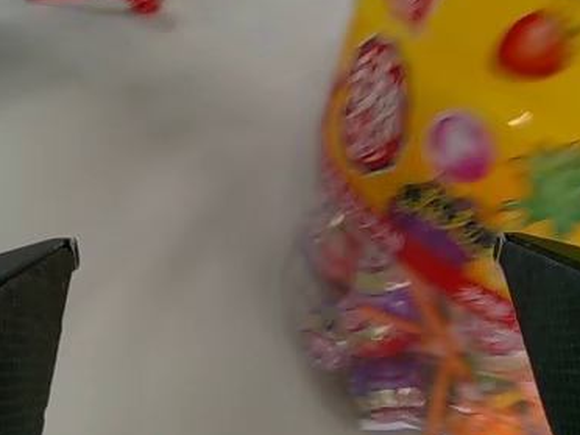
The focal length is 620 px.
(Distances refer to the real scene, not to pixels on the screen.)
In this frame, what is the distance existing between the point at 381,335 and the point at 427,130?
0.259 feet

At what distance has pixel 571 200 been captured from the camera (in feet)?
0.44

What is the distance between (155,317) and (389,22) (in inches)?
5.31

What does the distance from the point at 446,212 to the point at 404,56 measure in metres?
0.04

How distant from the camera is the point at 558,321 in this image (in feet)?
0.28

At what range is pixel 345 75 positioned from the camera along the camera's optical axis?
0.18 metres

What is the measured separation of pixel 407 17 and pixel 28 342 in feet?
0.38

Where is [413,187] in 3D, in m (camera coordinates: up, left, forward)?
(0.008, -0.033, 0.163)

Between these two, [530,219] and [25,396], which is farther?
[530,219]

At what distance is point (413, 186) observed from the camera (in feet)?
0.54

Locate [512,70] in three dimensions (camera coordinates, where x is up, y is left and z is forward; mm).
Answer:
(32, -48, 134)

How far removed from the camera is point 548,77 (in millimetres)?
129

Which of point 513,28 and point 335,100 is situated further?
point 335,100

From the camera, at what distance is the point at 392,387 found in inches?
8.17

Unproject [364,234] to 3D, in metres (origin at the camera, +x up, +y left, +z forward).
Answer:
(-0.005, -0.022, 0.187)

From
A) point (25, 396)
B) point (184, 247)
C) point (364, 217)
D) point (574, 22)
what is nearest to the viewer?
point (25, 396)

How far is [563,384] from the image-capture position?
0.08 m

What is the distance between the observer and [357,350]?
8.39 inches

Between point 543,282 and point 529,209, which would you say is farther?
point 529,209

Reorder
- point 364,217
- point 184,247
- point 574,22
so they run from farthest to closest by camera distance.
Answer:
1. point 184,247
2. point 364,217
3. point 574,22

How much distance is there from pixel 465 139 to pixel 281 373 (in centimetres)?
11.2

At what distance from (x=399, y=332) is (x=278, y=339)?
0.170 ft

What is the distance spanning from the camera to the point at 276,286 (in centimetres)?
25.1
